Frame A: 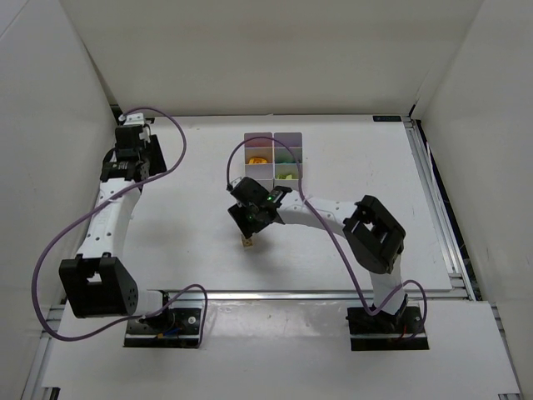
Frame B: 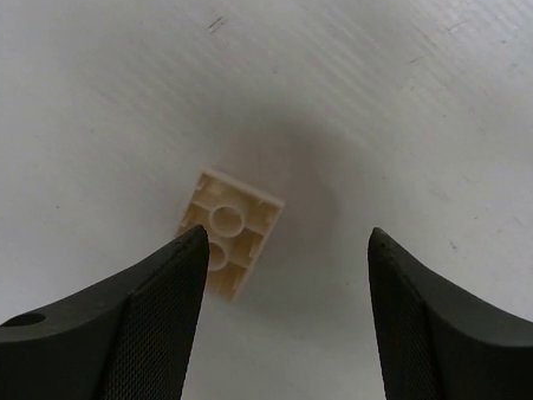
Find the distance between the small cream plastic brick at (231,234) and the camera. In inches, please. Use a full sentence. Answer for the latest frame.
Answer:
The camera is separated from the small cream plastic brick at (231,234) by 6.7 inches.
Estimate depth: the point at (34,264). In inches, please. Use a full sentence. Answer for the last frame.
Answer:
Measured from the camera, the point at (34,264) is 8.5 inches away.
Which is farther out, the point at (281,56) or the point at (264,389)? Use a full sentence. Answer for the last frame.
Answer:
Out of the point at (281,56) and the point at (264,389), the one further from the camera is the point at (264,389).
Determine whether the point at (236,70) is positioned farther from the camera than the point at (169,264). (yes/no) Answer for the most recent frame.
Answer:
yes
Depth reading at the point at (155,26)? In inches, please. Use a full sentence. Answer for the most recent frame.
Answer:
Relative to the camera, the point at (155,26) sits at a depth of 6.5 inches.
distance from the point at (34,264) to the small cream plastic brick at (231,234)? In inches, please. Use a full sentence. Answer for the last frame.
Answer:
The segment joining the point at (34,264) and the small cream plastic brick at (231,234) has a length of 4.0 inches.
